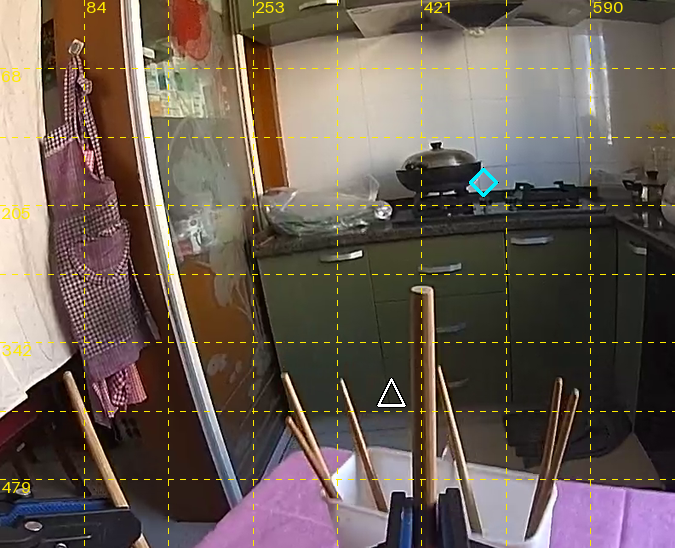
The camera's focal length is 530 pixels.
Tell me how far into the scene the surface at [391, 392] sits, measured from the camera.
Close to 1.97 meters.

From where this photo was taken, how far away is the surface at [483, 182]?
The camera is 2.21 meters from the surface at [483, 182].

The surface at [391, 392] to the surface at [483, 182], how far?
Just about 0.99 meters.

